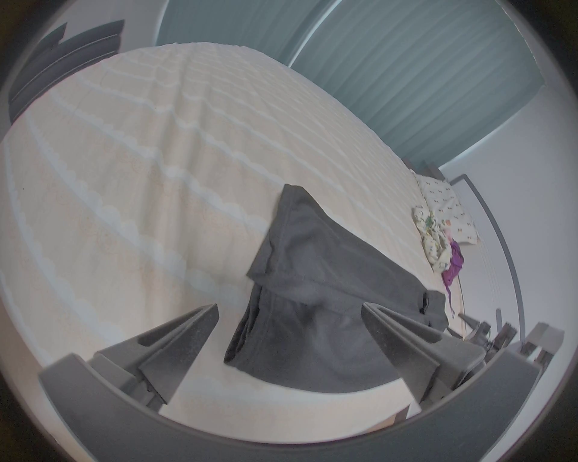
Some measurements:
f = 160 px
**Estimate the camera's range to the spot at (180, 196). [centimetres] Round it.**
13

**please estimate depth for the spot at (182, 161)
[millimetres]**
141

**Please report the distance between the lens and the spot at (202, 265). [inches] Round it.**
5

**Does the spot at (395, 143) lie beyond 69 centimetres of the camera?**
yes

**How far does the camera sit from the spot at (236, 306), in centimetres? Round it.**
12

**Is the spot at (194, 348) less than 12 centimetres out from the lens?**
yes

